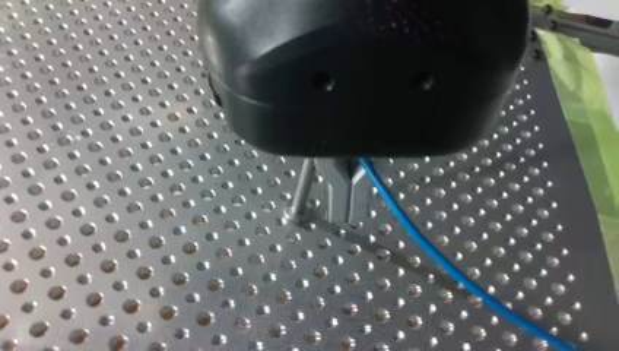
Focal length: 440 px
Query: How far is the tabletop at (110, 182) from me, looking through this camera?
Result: approximately 28.4cm
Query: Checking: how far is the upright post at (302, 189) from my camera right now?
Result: approximately 27.0cm
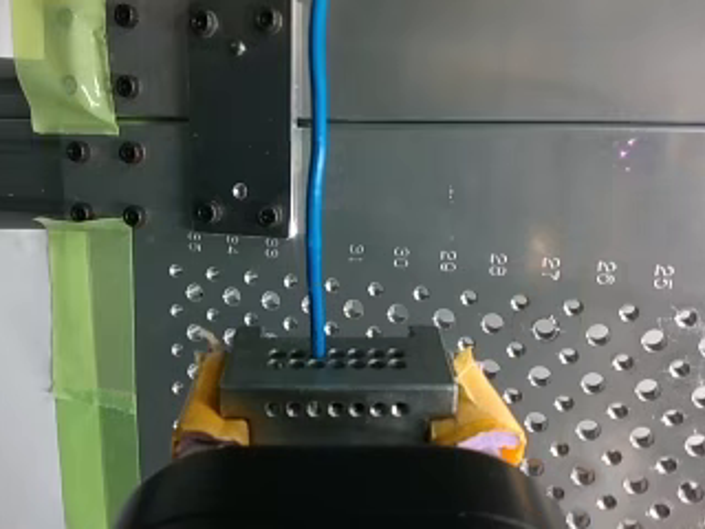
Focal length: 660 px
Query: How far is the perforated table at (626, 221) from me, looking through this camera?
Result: approximately 25.6cm
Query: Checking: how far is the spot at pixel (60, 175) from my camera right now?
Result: approximately 33.0cm
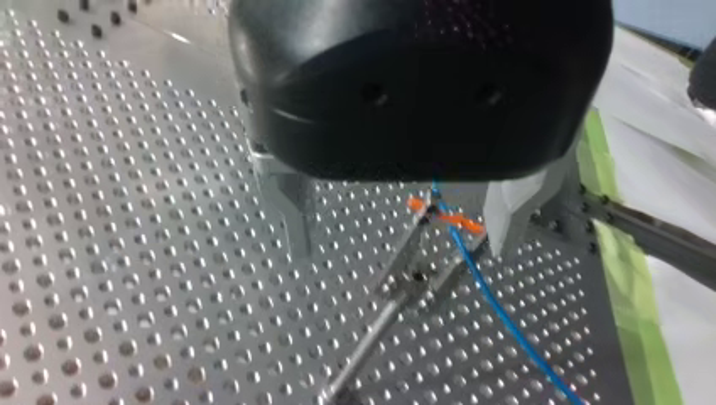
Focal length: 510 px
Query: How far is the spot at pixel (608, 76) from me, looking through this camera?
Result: approximately 85.1cm
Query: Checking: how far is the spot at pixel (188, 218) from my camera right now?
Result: approximately 35.8cm
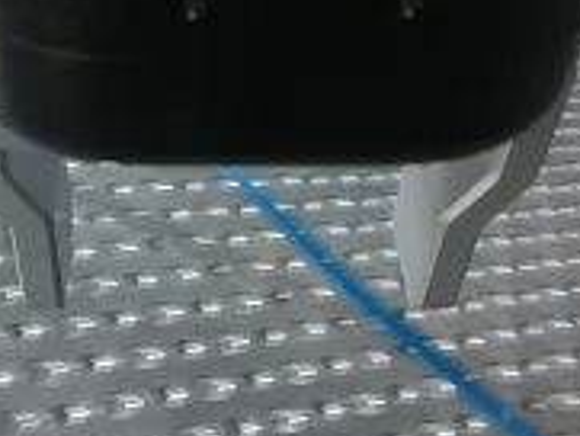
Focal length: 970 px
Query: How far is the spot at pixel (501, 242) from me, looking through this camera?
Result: approximately 37.9cm
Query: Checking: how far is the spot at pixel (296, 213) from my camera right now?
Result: approximately 34.0cm
